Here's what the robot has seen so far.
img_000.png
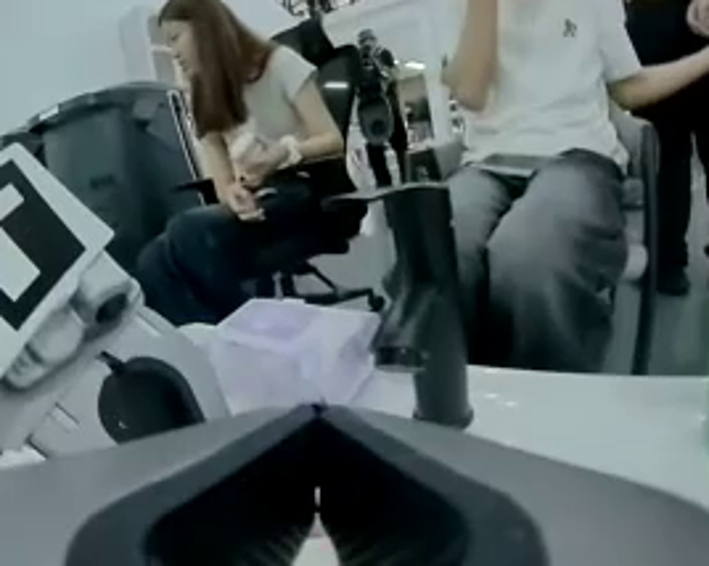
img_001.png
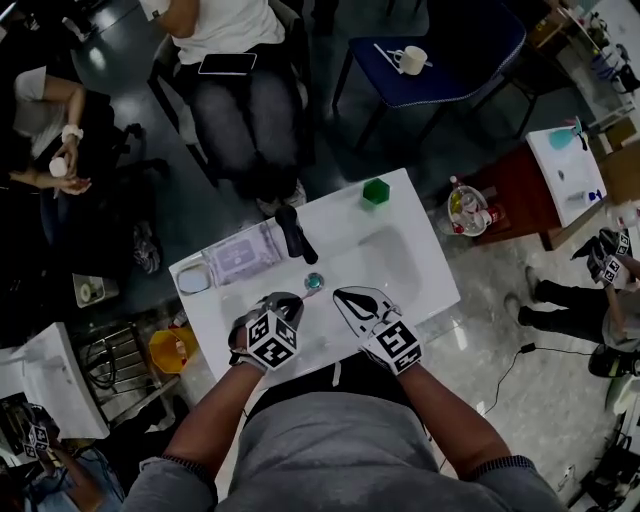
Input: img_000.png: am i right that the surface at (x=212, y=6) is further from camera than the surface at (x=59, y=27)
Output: Nope
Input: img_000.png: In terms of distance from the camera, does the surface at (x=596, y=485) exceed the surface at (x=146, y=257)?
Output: Nope
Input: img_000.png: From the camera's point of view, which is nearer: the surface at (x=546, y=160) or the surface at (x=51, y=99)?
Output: The surface at (x=546, y=160)
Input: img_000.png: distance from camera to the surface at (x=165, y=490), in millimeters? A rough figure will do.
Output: 71 millimeters
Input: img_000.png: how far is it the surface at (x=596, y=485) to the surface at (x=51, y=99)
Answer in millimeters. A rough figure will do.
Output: 2757 millimeters
